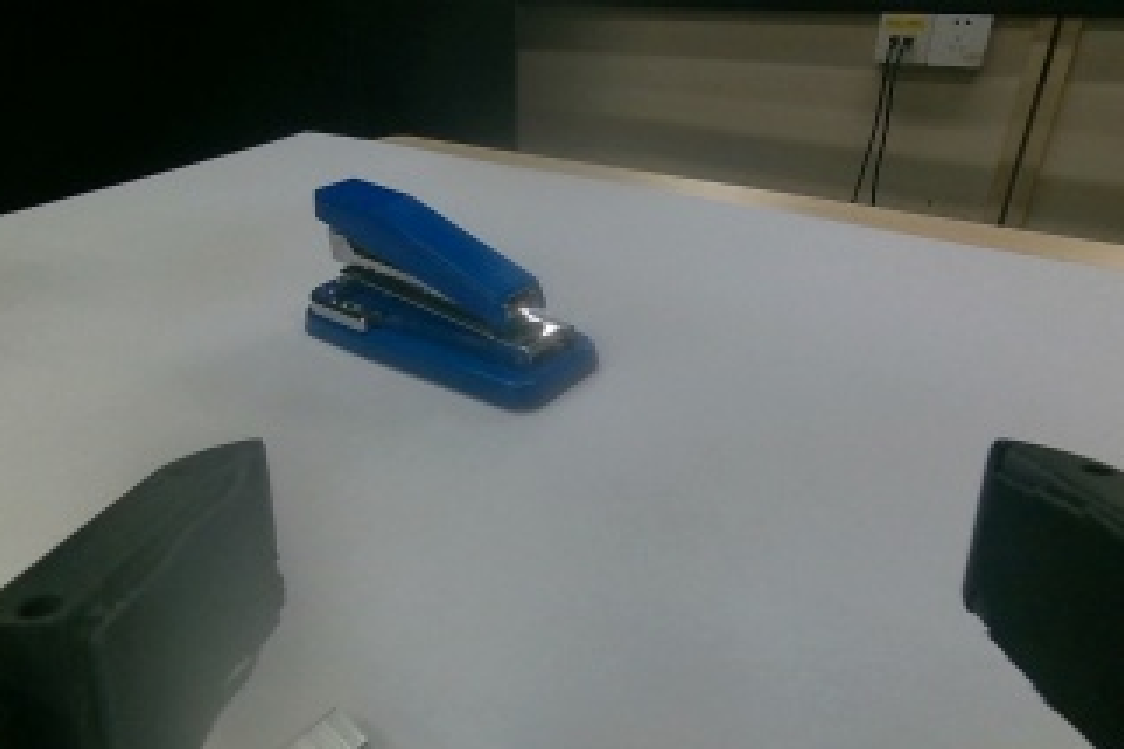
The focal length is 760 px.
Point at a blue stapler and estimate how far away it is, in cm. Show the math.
Position in the image: (428, 306)
Edge pixels: (420, 377), (471, 235)
Size in the image = √((471 - 420)² + (377 - 235)²) = 151 px
Actual size ≈ 5.9 cm
Distance = focal length × actual size / size in the image = 760 × 5.9 / 151 = 29.7 cm
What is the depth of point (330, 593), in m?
0.205
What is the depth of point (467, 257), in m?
0.290
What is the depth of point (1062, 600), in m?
0.077
